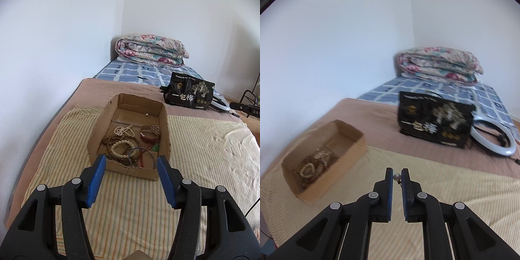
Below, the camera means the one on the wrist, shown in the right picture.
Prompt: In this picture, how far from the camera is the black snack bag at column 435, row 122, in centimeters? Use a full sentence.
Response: The range from the camera to the black snack bag at column 435, row 122 is 34.5 cm.

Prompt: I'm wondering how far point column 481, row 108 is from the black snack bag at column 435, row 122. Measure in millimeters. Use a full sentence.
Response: The Euclidean distance from the black snack bag at column 435, row 122 to point column 481, row 108 measures 480 mm.

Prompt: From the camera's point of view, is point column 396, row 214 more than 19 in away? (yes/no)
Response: no

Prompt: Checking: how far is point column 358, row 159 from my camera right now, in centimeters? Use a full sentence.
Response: Point column 358, row 159 lies at roughly 34.4 cm from the camera.

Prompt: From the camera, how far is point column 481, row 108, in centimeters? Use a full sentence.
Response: Looking through the camera, point column 481, row 108 is about 58.0 cm away.

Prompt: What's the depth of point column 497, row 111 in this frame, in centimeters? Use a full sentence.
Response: Point column 497, row 111 sits 56.6 cm from the camera.

